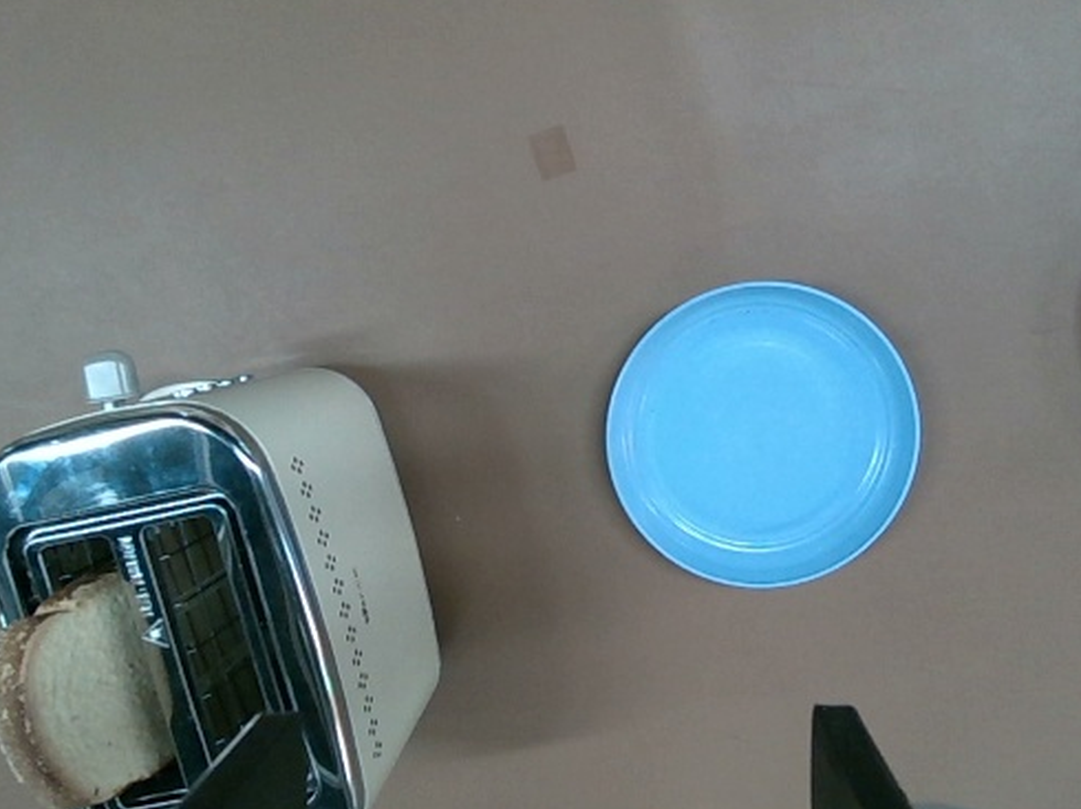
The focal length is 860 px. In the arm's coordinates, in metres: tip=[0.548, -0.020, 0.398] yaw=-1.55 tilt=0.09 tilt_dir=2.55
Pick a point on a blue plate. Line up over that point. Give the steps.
Blue plate: pixel (766, 413)
Spot straight below the gripper: (633, 400)
Offset right in the image ≈ 0.086 m
Offset up in the image ≈ -0.011 m
Image right, in the arm's axes = (cos(yaw), sin(yaw)) = (cos(-1.55), sin(-1.55)) = (0.021, -1.000)
Image up, in the arm's axes = (-sin(yaw), cos(yaw)) = (1.000, 0.021)
Move = offset right · image right + offset up · image up = 0.086 · (0.021, -1.000) + (-0.011) · (1.000, 0.021) = (-0.009, -0.086) m
Goal = tip + move = (0.548, -0.020) + (-0.009, -0.086) = (0.539, -0.106) m
Length of the move = √((-0.009)² + (-0.086)²) = 0.086 m
Already lined up (within 0.02 m)? 0.086 ≥ 0.02, so no
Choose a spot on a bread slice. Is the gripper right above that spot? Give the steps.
Bread slice: pixel (78, 691)
Spot straight below the gripper: (633, 400)
Offset right in the image ≈ -0.250 m
Offset up in the image ≈ -0.100 m
Image right, in the arm's axes = (cos(yaw), sin(yaw)) = (cos(-1.55), sin(-1.55)) = (0.021, -1.000)
Image up, in the arm's axes = (-sin(yaw), cos(yaw)) = (1.000, 0.021)
Move = offset right · image right + offset up · image up = -0.250 · (0.021, -1.000) + (-0.100) · (1.000, 0.021) = (-0.105, 0.248) m
Goal = tip + move = (0.548, -0.020) + (-0.105, 0.248) = (0.443, 0.228) m
Length of the move = √((-0.105)² + 0.248²) = 0.269 m
Lined up (within 0.02 m)? 0.269 ≥ 0.02, so no
